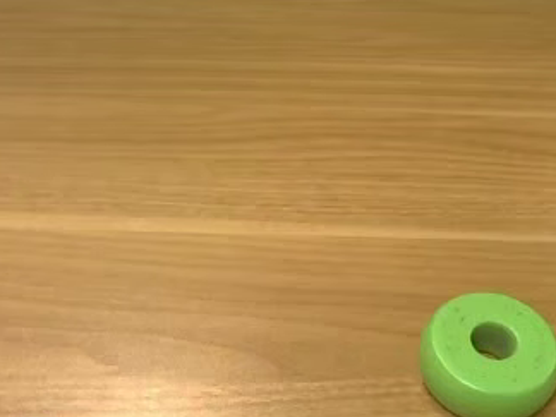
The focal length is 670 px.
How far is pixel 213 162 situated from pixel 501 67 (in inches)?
8.13

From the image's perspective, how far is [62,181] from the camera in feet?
1.126

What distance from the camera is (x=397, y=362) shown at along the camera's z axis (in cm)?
25.5

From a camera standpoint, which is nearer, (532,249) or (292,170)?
(532,249)

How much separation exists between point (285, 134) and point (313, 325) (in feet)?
0.440

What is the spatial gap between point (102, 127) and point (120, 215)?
7.5 cm

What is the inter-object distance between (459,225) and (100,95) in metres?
0.219

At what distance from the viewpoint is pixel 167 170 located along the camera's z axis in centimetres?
34.8

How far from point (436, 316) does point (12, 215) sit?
0.199 metres

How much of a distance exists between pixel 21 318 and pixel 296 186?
13.7 centimetres

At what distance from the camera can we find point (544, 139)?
36.8 centimetres

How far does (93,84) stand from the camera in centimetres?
41.2

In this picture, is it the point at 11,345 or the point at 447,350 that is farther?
the point at 11,345

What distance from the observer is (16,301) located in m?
0.285

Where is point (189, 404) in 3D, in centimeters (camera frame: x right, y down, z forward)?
(-3.1, 7.0, 24.5)

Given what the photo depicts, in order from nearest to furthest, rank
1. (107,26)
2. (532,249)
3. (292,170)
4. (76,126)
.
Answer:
(532,249) → (292,170) → (76,126) → (107,26)

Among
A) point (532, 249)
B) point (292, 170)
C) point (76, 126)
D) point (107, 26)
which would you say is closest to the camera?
point (532, 249)

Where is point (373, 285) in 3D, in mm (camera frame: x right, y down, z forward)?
(41, 33, 286)

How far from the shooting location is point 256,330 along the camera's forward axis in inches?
10.62

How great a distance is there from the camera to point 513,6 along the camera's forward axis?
0.503 metres

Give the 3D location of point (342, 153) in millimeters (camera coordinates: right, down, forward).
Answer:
(35, -29, 359)

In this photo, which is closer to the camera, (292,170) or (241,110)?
(292,170)

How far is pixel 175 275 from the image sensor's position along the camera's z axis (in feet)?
0.963
